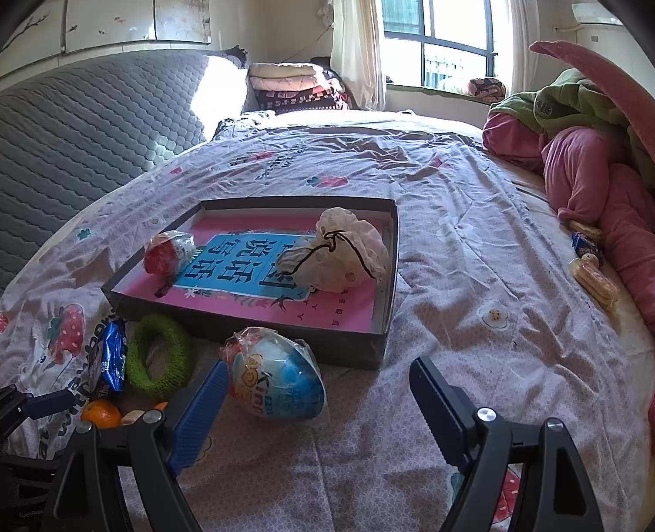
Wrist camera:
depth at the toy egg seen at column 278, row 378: 0.125 m.
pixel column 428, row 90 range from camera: 2.158 m.
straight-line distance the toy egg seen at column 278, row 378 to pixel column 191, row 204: 0.433 m.
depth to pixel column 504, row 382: 0.154 m.
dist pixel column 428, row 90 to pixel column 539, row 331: 2.839 m.
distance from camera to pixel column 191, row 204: 0.448 m.
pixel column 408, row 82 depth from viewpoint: 2.627 m.
